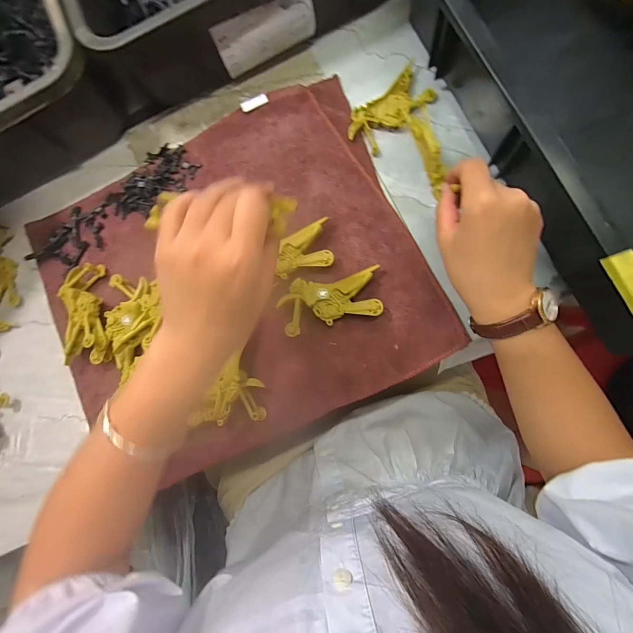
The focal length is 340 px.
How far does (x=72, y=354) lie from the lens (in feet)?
1.178

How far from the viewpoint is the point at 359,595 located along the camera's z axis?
0.666ft

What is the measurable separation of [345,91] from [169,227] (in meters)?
0.284

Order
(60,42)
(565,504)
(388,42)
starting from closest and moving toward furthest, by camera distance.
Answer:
(565,504) < (60,42) < (388,42)

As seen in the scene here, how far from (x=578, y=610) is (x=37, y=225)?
22.31 inches

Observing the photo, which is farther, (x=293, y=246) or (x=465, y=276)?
(x=293, y=246)

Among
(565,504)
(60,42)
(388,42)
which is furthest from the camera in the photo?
(388,42)

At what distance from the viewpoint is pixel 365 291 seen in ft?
1.104

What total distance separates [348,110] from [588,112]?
23.8 centimetres

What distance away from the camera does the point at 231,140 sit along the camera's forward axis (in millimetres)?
385

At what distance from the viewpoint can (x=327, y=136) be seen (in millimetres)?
367

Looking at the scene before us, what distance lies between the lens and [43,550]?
9.20 inches

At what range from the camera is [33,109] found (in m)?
0.319

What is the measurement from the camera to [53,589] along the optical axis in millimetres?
214

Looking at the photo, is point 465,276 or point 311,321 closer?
point 465,276

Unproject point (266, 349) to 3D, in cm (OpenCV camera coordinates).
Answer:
(-5.2, 3.4, 35.0)

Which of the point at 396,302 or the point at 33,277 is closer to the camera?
the point at 396,302

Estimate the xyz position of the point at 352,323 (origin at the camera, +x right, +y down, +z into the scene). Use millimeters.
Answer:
(37, 7, 341)

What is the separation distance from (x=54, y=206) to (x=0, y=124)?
101 mm

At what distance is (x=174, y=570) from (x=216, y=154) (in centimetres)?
51.9

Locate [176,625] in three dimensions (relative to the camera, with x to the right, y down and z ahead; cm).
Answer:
(-9.6, 21.1, 23.2)

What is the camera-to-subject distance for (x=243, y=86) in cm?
39.5

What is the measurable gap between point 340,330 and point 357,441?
0.166 metres
